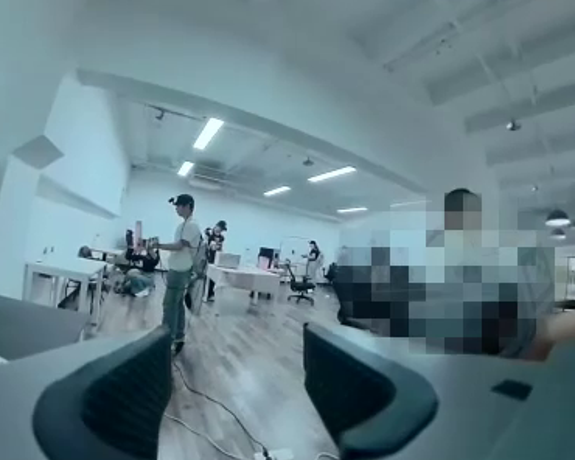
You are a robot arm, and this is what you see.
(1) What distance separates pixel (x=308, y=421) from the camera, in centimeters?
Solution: 150.3 centimeters.
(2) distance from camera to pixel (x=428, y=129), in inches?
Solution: 115.9 inches.
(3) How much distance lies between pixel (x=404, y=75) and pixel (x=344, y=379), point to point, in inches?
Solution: 138.6 inches.
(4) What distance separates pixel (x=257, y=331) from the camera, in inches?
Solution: 126.8 inches.
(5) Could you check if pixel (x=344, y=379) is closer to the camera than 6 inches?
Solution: Yes.
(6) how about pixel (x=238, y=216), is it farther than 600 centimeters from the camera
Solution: No.
